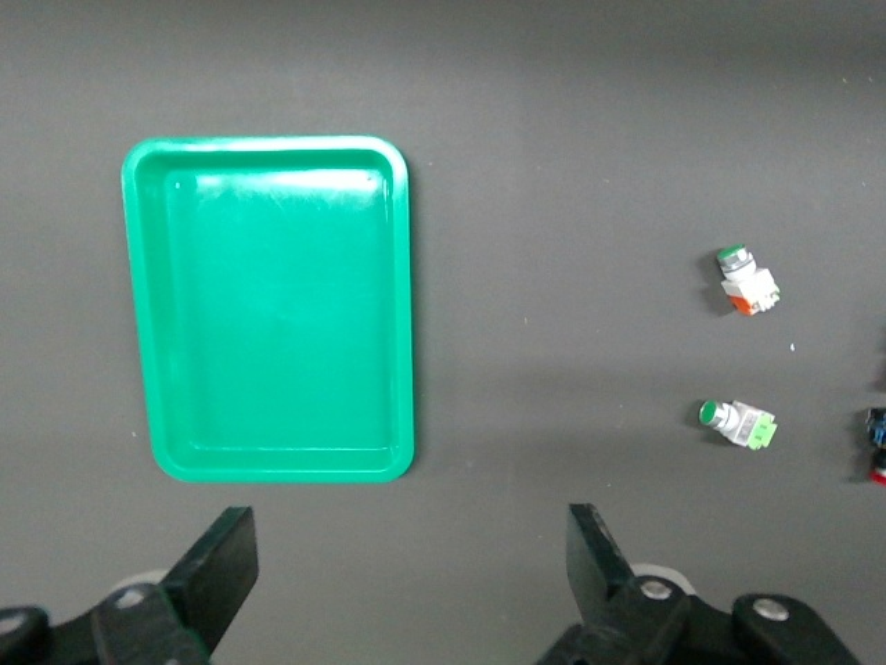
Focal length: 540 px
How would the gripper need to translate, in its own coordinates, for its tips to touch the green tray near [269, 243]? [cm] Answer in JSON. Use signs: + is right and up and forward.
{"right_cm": -16.4, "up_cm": 12.3, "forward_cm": 37.1}
